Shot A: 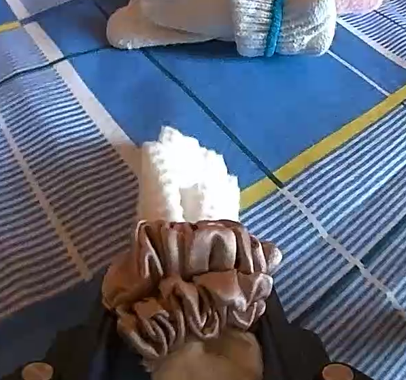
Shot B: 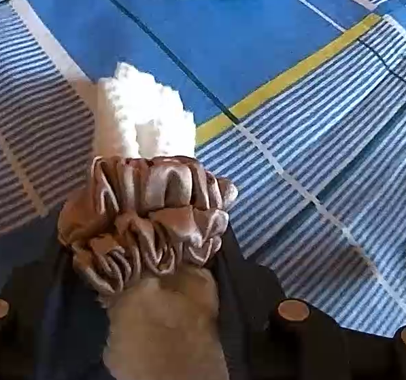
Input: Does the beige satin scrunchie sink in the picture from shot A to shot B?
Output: No.
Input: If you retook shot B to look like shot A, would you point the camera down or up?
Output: Up.
